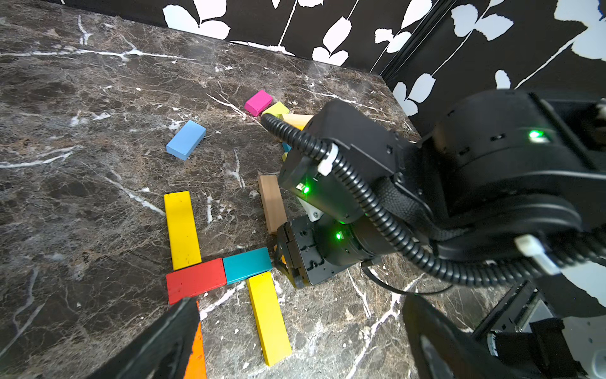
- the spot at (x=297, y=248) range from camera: 8.5 in
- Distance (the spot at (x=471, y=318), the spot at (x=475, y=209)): 18.5 in
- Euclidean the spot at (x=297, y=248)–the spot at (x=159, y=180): 8.4 in
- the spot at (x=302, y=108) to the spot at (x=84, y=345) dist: 19.0 in
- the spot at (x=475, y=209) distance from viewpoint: 4.0 in
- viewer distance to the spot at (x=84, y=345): 7.6 in
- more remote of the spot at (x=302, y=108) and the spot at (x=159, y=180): the spot at (x=302, y=108)
